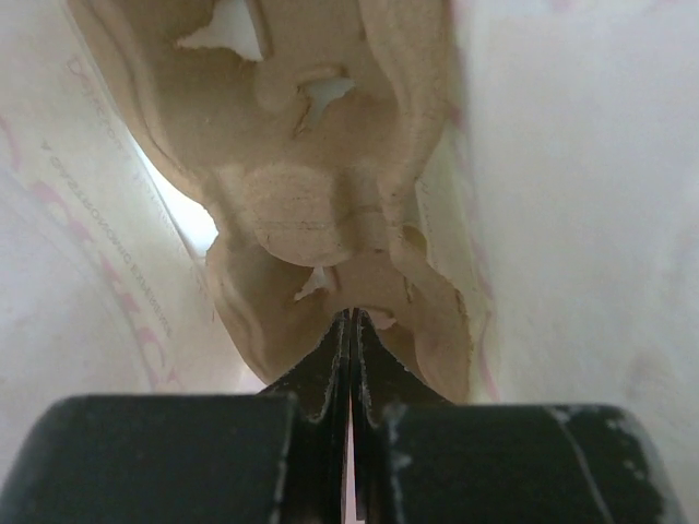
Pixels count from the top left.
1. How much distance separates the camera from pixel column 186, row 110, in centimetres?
15.7 centimetres.
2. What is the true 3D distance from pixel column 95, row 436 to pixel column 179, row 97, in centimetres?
15.1 centimetres.
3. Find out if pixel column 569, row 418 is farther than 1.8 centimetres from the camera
Yes.
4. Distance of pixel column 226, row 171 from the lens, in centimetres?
15.9 centimetres.
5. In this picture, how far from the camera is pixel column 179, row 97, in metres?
0.155 metres.
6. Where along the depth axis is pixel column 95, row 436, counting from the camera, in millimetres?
32 millimetres.
